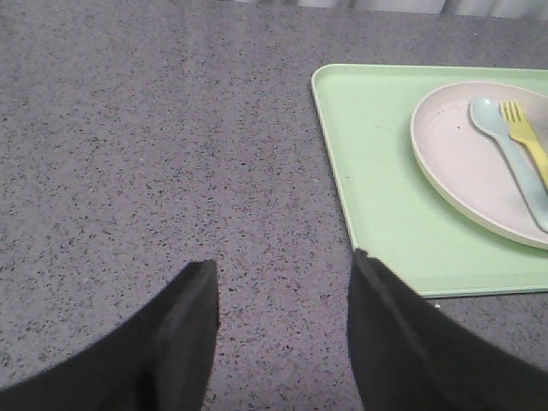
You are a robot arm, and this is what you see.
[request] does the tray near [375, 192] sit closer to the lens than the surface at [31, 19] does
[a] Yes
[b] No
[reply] a
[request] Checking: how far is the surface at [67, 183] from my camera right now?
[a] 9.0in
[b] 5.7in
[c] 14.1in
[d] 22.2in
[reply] c
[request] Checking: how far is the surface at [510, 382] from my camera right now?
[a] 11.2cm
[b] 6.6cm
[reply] b
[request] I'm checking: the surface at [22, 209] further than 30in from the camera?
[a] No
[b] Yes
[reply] a
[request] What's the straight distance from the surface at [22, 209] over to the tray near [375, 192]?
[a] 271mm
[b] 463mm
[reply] a
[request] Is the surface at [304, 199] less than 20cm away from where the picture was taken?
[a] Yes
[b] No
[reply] b
